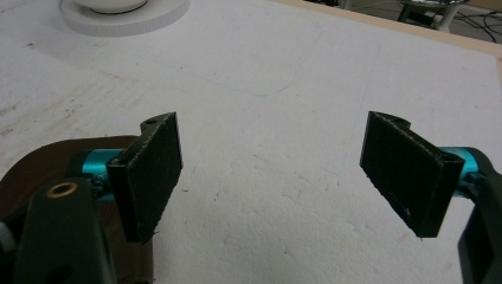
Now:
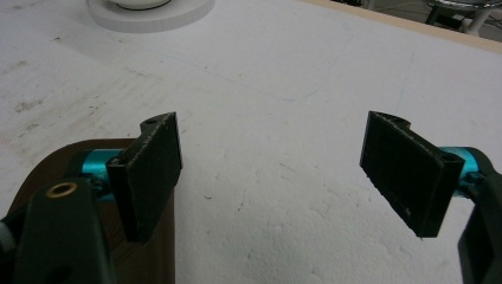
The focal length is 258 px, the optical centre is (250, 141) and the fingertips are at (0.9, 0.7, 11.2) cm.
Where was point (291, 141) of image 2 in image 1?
[264, 133]
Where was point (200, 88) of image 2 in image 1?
[176, 87]
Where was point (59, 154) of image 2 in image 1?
[39, 156]
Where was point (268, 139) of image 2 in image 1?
[242, 132]
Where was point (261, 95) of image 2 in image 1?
[234, 92]
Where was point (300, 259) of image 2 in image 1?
[273, 242]
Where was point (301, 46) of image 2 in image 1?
[273, 44]
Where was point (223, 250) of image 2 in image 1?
[200, 237]
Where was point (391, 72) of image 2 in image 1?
[358, 66]
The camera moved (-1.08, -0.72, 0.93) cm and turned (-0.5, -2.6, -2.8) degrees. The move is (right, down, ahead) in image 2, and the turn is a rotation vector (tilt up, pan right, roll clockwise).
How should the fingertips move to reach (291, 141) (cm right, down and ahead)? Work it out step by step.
Match in image 1: (264, 133)
Lens distortion: small
With the camera's turn undone = (264, 133) rotated by (0.5, 2.6, 2.8) degrees = (276, 132)
Parallax in x = 276 - 291 = -15 px
Pixels from centre = 276 - 250 = 26 px
Depth = (focal length * move right - pixels from centre * move ahead) / parallax = (258 * (-1.08) - 26 * 0.93) / (-15) = (-278.64 - 24.18) / (-15) = -302.82 / (-15) = 20.2 cm
Right of the camera = (x - centre x) * depth / focal length = (291 - 250) * 20.2 / 258 = 3.2 cm
Down from the camera = (y - centre y) * depth / focal length = (141 - 141) * 20.2 / 258 = 0.0 cm
Offset = (right, down, depth) - fingertips = (3.2, 0.0, 20.2) - (0.9, 0.7, 11.2) = (2.3, -0.7, 9.0) cm
Between the fingers? no
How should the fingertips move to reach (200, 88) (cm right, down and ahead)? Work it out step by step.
Match in image 1: (176, 87)
Lens distortion: small
With the camera's turn undone = (176, 87) rotated by (0.5, 2.6, 2.8) degrees = (191, 82)
Parallax in x = 191 - 200 = -9 px, too small to triangulate
Estimated depth: about 24.6 cm
Right of the camera = (x - centre x) * depth / focal length = (200 - 250) * 24.6 / 258 = -4.8 cm
Down from the camera = (y - centre y) * depth / focal length = (88 - 141) * 24.6 / 258 = -5.1 cm
Offset = (right, down, depth) - fingertips = (-4.8, -5.1, 24.6) - (0.9, 0.7, 11.2) = (-5.7, -5.8, 13.4) cm
Between the fingers? no
